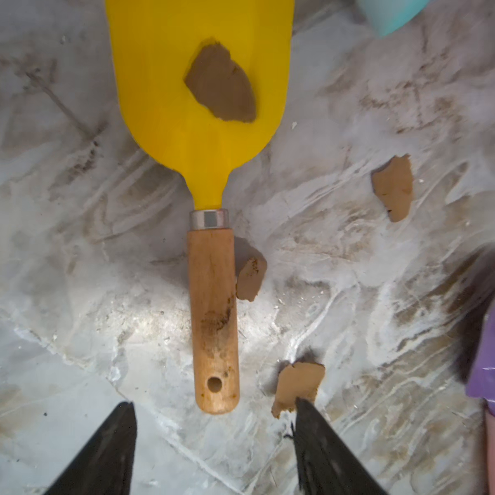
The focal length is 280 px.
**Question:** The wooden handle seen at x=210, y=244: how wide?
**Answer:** Maybe 2.0 cm.

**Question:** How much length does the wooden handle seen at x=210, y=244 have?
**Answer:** It comes to about 7.8 cm.

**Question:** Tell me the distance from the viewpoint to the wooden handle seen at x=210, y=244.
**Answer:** The wooden handle seen at x=210, y=244 sits about 12.0 cm away.

